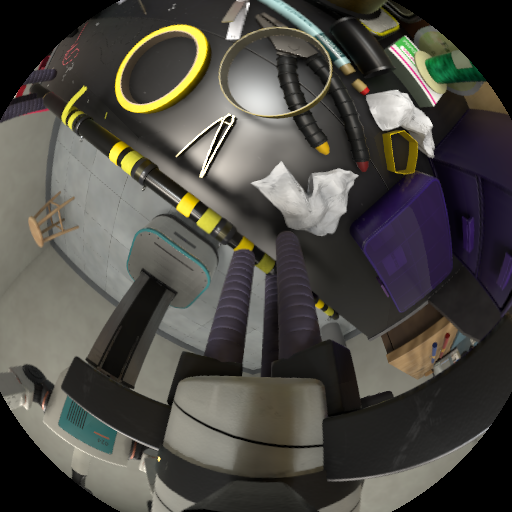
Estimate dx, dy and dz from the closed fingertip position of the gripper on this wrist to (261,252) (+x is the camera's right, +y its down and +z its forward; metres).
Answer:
(-0.007, 0.001, -0.012)

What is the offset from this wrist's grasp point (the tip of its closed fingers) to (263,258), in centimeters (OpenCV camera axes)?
(-0.5, 0.5, -1.3)

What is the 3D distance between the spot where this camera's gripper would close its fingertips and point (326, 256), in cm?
6.7

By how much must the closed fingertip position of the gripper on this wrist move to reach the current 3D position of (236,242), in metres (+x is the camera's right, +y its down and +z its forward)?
(-0.024, -0.006, -0.021)

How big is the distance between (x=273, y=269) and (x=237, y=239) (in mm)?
36

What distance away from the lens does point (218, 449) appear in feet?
0.064

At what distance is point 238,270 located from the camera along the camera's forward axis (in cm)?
10.2

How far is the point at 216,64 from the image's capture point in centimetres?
7.3

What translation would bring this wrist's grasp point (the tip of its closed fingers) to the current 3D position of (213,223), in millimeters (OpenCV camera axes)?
(-39, -18, -29)

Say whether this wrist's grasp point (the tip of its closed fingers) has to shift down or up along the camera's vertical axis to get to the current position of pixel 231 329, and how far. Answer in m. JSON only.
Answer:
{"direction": "down", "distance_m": 0.034}

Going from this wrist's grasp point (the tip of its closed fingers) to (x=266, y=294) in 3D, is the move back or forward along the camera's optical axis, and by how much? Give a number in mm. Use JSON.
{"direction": "back", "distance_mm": 20}

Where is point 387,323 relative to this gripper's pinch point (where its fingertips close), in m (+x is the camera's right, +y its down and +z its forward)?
(0.231, 0.127, 0.100)

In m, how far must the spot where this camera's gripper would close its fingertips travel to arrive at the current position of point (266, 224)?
0.028

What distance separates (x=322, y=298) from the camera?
0.204m

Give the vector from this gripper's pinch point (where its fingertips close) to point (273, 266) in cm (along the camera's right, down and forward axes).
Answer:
(0.3, 1.1, -0.9)

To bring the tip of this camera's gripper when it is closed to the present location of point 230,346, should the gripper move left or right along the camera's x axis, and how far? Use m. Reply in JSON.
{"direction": "left", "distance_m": 0.021}

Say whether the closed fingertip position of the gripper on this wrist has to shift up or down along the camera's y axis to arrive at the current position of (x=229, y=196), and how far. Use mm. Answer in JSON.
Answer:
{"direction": "up", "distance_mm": 47}

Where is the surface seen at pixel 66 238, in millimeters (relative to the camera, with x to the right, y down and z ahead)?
(-2149, -198, 1128)
